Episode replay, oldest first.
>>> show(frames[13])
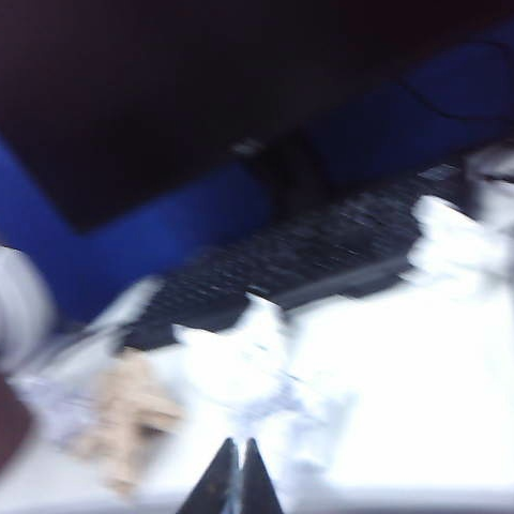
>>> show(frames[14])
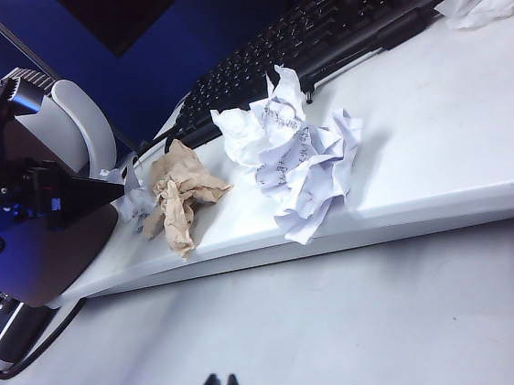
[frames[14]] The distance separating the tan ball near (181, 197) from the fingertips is 26.9 centimeters.
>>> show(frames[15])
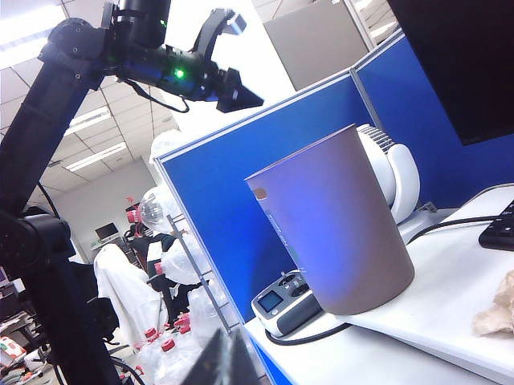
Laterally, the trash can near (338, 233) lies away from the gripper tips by 11.0 centimeters right.
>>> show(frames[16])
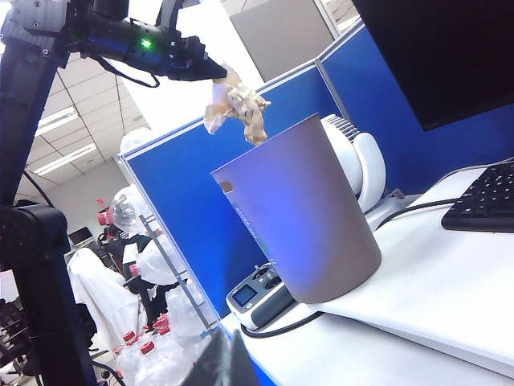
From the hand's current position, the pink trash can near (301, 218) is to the right.
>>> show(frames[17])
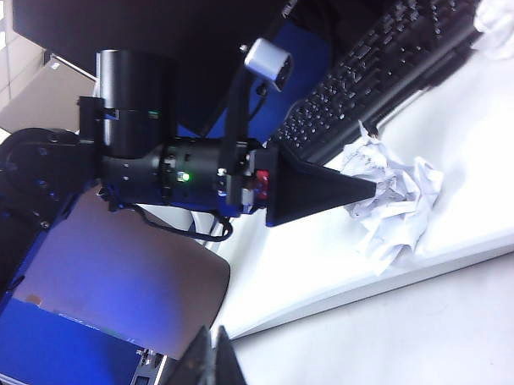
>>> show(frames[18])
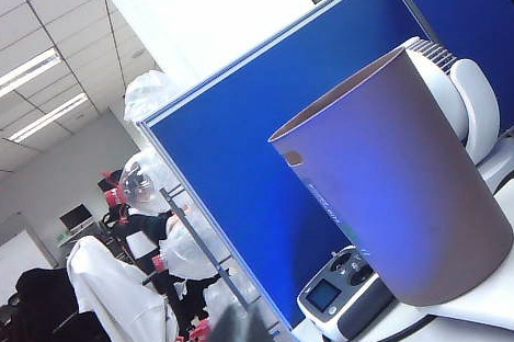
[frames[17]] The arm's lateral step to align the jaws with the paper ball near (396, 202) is 10.9 centimeters right.
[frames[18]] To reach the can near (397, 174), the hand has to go right.
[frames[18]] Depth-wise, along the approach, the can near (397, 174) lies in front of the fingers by 35.4 centimeters.
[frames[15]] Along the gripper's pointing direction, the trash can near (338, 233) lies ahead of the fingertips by 35.3 centimeters.
